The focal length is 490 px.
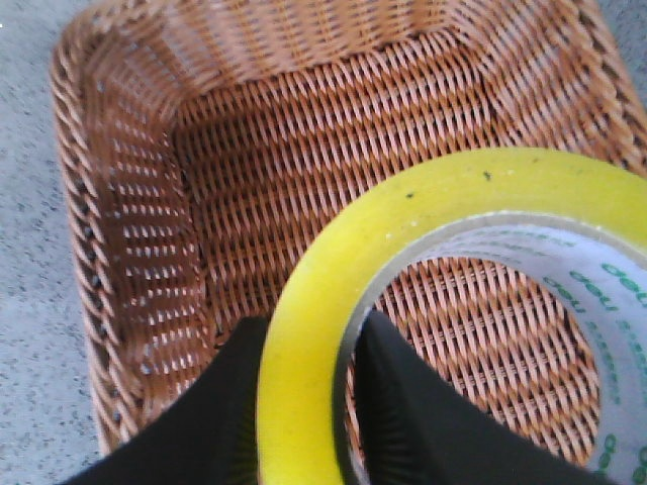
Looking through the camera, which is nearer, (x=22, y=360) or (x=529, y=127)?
(x=529, y=127)

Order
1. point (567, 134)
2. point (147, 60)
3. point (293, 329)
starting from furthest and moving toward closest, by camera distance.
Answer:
point (147, 60), point (567, 134), point (293, 329)

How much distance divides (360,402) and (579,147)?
176 mm

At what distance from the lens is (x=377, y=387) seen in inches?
3.58

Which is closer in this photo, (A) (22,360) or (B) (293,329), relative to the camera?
(B) (293,329)

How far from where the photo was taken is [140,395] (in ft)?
0.672

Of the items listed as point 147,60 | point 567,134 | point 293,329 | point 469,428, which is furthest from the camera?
point 147,60

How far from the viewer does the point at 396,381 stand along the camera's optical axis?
8.2 cm

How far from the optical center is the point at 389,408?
0.083 metres

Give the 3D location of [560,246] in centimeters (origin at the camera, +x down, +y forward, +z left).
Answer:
(0.6, 10.9, -5.2)

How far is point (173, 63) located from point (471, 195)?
216 mm

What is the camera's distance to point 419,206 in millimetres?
96

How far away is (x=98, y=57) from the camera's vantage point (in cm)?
24.1

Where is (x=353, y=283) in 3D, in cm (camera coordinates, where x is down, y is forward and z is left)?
(1.2, 9.4, -0.6)

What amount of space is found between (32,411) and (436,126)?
263 mm

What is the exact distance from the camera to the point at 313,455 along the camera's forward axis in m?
0.087

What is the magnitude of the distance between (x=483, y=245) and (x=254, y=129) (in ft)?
0.600

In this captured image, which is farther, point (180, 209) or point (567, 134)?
point (180, 209)

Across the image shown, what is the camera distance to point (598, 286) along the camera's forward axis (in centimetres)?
11.7

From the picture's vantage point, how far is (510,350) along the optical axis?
24.6 cm

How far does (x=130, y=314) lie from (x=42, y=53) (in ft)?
0.635

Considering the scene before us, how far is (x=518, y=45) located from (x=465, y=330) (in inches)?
5.68

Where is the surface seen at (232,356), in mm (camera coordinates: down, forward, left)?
(25, 91, 17)
